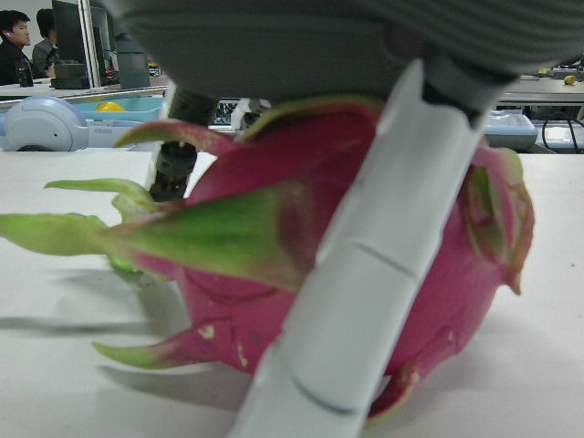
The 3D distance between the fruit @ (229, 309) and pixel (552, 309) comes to 172 millimetres.
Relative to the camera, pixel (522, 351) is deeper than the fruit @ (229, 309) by 56 millimetres.
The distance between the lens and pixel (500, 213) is 119 millimetres.
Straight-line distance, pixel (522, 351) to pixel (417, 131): 153 millimetres.
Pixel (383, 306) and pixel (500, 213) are 69 millimetres apart.
